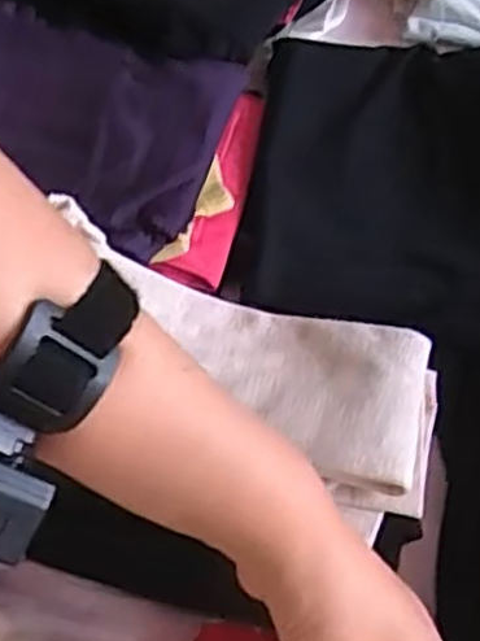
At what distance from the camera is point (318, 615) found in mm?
333

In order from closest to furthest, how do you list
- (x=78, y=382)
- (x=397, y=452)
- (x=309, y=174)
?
(x=78, y=382) < (x=397, y=452) < (x=309, y=174)

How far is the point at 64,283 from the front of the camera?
274 millimetres

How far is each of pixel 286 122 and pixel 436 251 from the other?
164 millimetres

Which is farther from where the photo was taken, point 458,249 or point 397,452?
point 458,249

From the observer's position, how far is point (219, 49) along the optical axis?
0.65 metres

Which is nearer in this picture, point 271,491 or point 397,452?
point 271,491

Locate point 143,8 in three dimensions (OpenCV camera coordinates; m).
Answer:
(-0.073, -0.234, 0.667)

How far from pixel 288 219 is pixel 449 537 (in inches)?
9.33

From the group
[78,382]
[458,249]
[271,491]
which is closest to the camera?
[78,382]

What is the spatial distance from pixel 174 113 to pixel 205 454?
0.36m

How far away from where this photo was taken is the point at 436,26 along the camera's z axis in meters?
0.72

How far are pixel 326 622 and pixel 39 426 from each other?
0.456 ft

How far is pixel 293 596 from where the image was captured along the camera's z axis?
0.33m

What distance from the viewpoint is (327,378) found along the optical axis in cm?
46.5

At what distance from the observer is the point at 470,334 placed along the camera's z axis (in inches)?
21.86

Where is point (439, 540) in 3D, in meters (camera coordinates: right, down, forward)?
(0.120, 0.133, 0.518)

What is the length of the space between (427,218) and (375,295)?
69 millimetres

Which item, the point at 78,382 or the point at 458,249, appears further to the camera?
the point at 458,249

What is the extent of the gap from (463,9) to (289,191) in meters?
0.23

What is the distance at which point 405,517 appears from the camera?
1.462 ft

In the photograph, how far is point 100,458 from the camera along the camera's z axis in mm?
298

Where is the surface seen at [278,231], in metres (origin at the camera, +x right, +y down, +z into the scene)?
(0.026, -0.059, 0.586)
